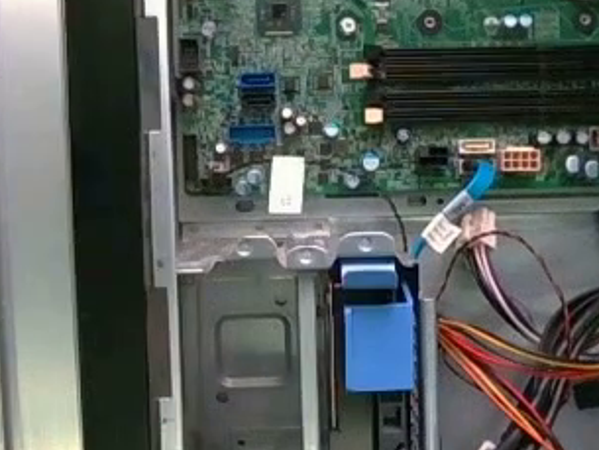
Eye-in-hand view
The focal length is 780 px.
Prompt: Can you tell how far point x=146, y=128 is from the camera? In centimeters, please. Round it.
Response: Looks like 22cm.

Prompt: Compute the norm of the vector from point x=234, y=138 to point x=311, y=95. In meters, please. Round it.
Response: Around 0.04m.

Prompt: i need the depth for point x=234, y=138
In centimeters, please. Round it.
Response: About 36cm.

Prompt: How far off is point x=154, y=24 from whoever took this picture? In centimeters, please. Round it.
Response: Around 22cm.

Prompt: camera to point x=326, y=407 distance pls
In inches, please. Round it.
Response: It's 9in away.

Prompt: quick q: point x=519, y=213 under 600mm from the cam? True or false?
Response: true

